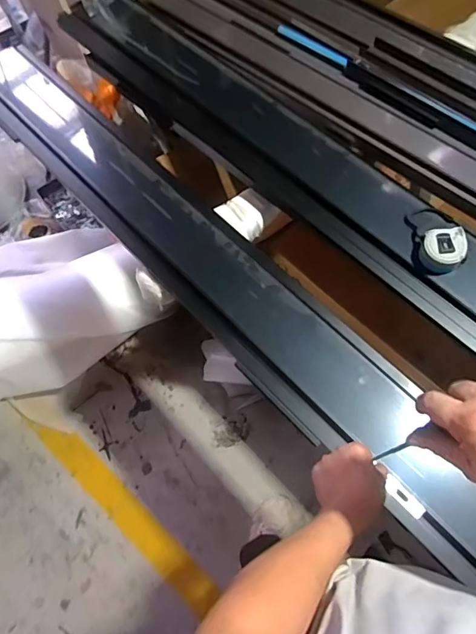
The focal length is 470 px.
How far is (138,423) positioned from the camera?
164.2 cm

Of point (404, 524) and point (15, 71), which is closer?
point (404, 524)

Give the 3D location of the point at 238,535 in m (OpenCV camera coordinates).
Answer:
(0.001, 0.694, 1.485)

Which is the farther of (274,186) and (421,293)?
(274,186)

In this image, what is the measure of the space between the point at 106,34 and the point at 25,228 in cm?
116.1

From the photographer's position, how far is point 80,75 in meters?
1.524

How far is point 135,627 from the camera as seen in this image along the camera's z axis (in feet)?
4.503

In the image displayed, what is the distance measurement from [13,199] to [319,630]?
213.3 cm

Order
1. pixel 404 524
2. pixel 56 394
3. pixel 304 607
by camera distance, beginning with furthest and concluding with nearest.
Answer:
1. pixel 56 394
2. pixel 404 524
3. pixel 304 607

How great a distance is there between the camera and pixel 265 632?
0.389 meters

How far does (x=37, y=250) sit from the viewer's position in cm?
192.0

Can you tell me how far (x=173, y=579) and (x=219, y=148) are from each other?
1.241 m

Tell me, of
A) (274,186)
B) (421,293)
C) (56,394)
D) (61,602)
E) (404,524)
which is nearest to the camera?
(404,524)

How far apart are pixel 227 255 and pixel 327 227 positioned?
18.4 cm

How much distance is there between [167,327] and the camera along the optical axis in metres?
1.735

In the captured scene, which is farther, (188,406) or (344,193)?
(188,406)

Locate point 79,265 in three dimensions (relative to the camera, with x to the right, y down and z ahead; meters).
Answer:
(-0.535, -0.172, 1.571)

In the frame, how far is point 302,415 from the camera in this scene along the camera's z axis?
0.712 meters

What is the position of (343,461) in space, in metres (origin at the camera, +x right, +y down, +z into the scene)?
(0.138, 0.188, 0.609)

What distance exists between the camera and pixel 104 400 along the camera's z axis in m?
1.680

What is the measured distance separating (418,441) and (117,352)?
1.449 meters

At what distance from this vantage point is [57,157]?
3.156 ft

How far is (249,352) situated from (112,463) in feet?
3.350
